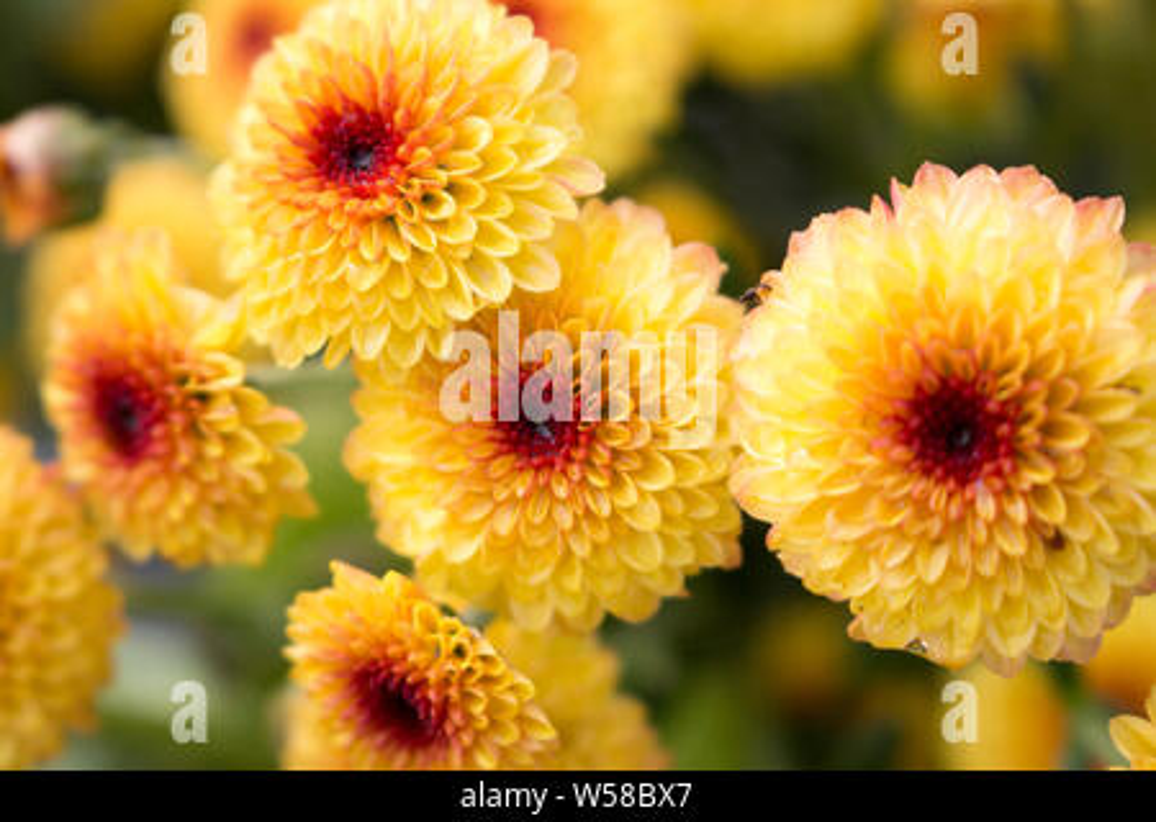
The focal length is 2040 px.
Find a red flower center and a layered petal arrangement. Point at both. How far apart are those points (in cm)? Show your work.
Red flower center: pixel (959, 430), depth ≈ 22.4 cm
Layered petal arrangement: pixel (574, 453), depth ≈ 23.9 cm
Gap in the image plane ≈ 4.3 cm
Depth gap = 23.9 - 22.4 = 1.5 cm
Straight-line distance = √(gap in the image plane² + depth gap²) = √(4.3² + 1.5²) = 4.6 cm
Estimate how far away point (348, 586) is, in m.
0.249
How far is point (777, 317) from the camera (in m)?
0.230
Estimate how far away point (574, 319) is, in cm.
23.9
